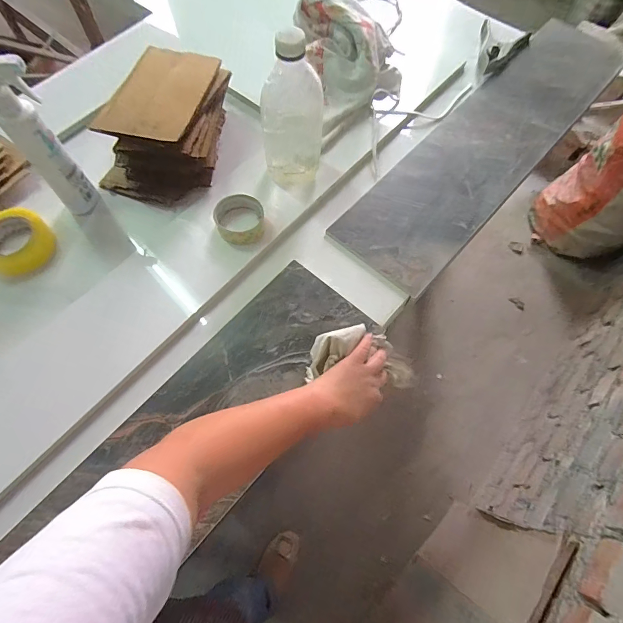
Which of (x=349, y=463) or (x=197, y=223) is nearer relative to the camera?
(x=197, y=223)

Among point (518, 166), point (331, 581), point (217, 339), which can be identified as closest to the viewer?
point (217, 339)

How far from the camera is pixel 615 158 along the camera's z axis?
1213 millimetres

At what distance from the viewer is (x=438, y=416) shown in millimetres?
1320

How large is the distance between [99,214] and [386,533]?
3.983 feet

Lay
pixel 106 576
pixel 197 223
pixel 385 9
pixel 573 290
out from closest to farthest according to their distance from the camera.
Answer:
1. pixel 106 576
2. pixel 197 223
3. pixel 385 9
4. pixel 573 290

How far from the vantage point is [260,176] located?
0.683 meters

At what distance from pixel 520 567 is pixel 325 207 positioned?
84.0 cm

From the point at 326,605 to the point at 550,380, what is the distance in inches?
41.93

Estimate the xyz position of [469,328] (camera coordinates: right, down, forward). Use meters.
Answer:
(0.610, 0.074, 1.432)

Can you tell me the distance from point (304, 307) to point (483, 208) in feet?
1.230

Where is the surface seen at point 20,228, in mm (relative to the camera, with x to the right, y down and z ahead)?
(-513, -144, 630)

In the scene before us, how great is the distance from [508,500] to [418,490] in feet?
0.964

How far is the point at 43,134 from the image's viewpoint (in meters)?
0.535

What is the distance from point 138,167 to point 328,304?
40.6cm

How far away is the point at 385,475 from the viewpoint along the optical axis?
125.6 cm

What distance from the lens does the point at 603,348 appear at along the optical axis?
1.116 metres

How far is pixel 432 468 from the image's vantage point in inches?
48.78

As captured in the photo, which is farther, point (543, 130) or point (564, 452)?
point (564, 452)

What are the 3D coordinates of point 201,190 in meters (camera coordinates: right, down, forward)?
(-0.199, -0.215, 0.663)

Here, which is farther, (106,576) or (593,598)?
(593,598)

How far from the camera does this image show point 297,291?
593mm

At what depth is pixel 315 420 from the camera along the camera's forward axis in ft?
1.453
